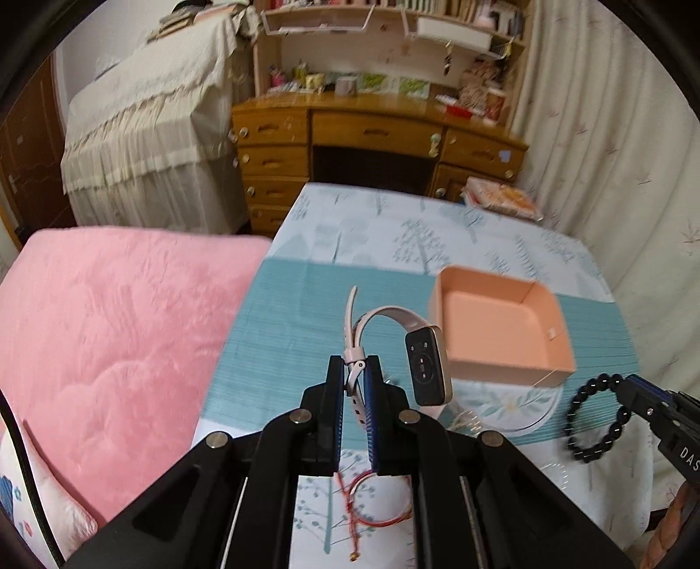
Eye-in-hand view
Tell me how far into the scene the spot at (417, 240) sits, measured from the camera. Tell me briefly. Answer: Somewhere near 0.404 m.
Estimate the camera's range to the spot at (423, 419). Tell me briefly. Answer: About 0.076 m.
I want to know how far the spot at (377, 154) is from the spot at (332, 119). Tell me briefly. Answer: I get 0.261 m.
Say the depth of the spot at (258, 133). Tell me briefly. Answer: The spot at (258, 133) sits about 0.890 m away.
Can you estimate how far the spot at (371, 103) is from the spot at (417, 240)? Tell me briefly. Answer: Somewhere around 0.799 m.
What's the depth of the spot at (269, 236) in this frame? Tell me briefly. Answer: 1.309 m, roughly.
